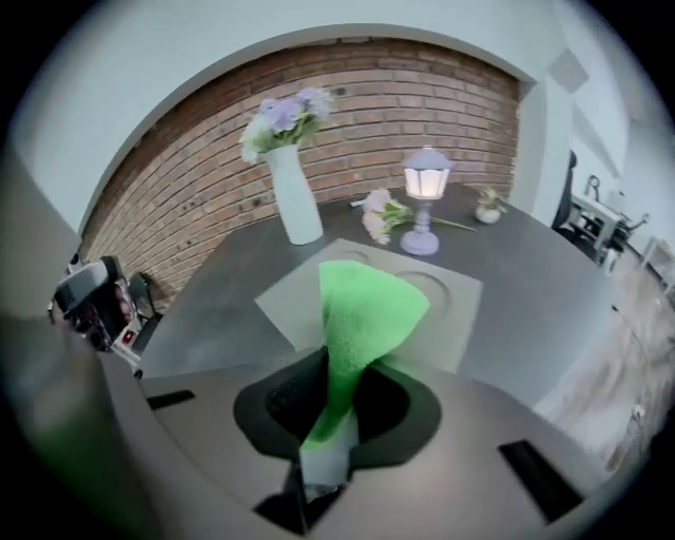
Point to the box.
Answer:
(459,317)

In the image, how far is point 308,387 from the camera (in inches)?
3.00

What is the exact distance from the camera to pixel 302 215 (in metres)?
0.374

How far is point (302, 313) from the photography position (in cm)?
17.6

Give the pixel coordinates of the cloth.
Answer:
(364,307)

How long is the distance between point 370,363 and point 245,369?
66mm

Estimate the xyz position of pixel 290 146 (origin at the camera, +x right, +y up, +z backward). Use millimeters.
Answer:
(-106, 269, -282)

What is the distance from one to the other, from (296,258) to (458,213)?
479 mm

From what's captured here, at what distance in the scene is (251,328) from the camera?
9.31 inches

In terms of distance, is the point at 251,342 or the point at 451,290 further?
the point at 251,342

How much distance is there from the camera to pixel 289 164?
30.5 centimetres

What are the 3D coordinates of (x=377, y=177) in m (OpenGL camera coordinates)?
(0.164, 0.416, -0.639)

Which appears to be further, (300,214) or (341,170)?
(341,170)

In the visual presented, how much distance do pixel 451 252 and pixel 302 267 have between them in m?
0.286

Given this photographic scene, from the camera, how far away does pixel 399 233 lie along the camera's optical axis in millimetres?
362

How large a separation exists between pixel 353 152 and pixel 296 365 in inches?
28.95

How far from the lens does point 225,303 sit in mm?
298

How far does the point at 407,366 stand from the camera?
0.239 feet

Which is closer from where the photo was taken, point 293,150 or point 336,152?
point 293,150
